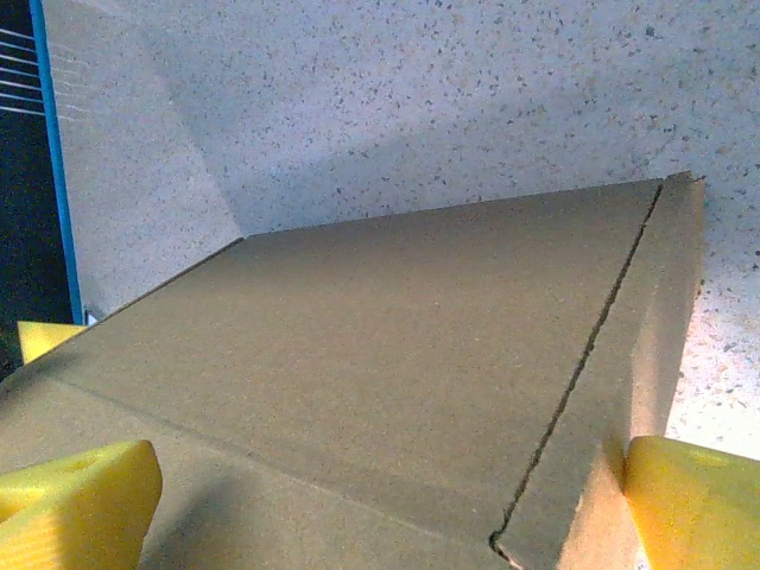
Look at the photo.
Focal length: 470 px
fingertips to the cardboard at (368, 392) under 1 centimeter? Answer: No
